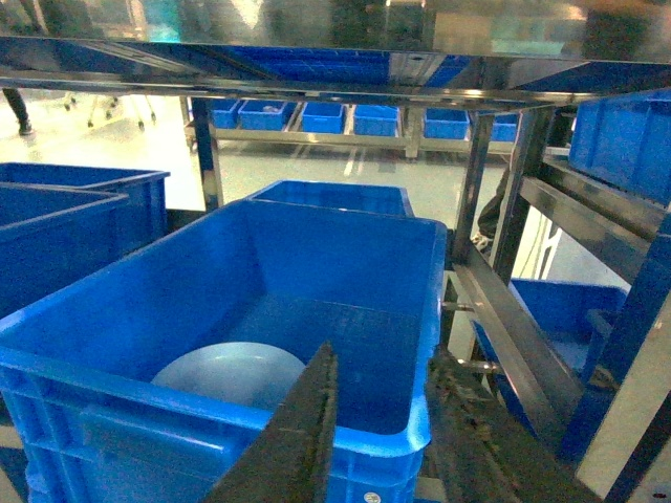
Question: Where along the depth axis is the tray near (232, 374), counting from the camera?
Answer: About 51.2 centimeters

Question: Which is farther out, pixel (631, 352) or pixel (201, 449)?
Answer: Pixel (631, 352)

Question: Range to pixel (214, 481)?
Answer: About 24.8 centimeters

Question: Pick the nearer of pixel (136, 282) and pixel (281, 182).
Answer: Pixel (136, 282)

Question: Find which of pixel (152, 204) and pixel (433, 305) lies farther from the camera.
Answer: Pixel (152, 204)

